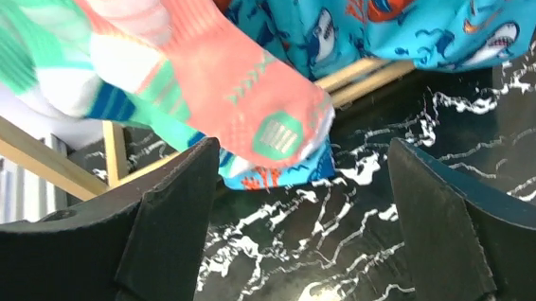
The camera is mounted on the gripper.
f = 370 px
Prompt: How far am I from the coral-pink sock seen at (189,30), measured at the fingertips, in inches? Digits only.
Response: 5.1

